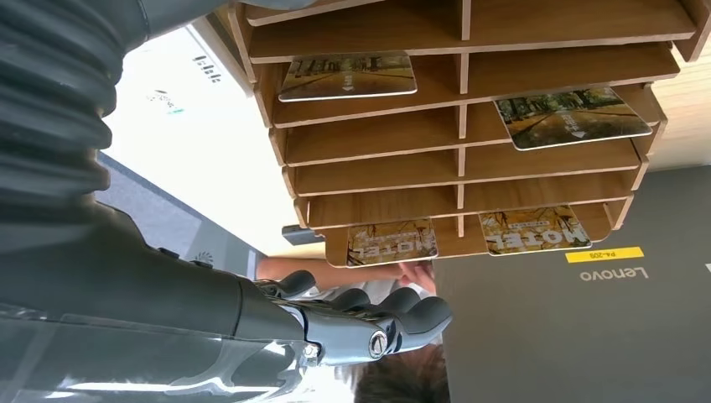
the card located at 537,230 end-to-end length	0.054 m.
